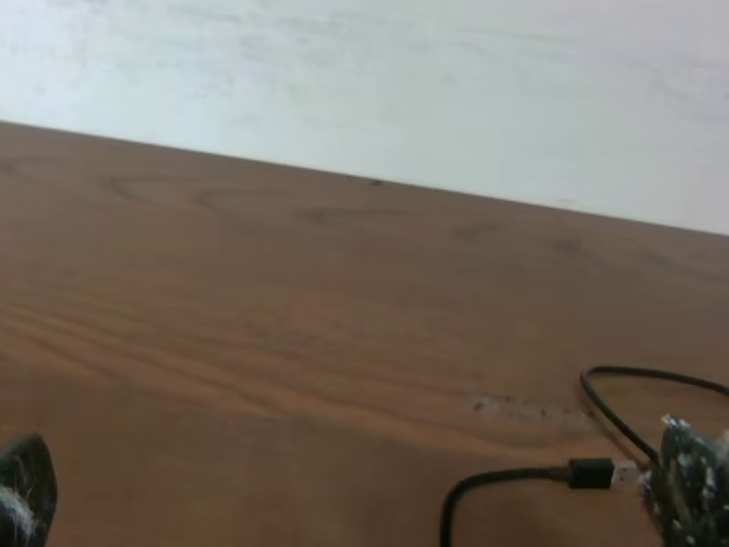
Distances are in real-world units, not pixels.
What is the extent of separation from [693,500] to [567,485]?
241mm

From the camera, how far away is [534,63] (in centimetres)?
53.3

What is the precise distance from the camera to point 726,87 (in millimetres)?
527

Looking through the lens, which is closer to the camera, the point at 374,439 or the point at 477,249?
the point at 374,439

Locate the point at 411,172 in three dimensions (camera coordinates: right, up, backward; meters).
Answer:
(0.046, 0.101, -0.598)

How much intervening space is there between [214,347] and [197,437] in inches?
2.88

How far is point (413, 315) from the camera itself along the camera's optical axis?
1.362 feet

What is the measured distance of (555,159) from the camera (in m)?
0.572

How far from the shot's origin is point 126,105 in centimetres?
61.6

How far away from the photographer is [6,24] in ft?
1.963

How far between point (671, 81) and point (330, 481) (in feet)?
1.503

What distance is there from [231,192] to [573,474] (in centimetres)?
37.9

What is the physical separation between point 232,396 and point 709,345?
0.329 meters

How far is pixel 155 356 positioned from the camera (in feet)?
1.154

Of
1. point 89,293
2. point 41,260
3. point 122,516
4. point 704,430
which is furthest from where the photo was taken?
point 41,260

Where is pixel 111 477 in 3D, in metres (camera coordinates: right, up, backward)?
(-0.121, -0.097, -0.278)

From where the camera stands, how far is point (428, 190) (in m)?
0.599

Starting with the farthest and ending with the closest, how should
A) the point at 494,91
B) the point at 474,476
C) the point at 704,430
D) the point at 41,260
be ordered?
the point at 494,91 → the point at 41,260 → the point at 704,430 → the point at 474,476

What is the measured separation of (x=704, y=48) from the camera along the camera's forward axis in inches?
20.29

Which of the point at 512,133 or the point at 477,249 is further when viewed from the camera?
the point at 512,133

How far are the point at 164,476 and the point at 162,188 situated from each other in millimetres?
326

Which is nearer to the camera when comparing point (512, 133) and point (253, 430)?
point (253, 430)

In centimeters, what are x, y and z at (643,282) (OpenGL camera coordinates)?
(22.5, -0.8, -49.1)
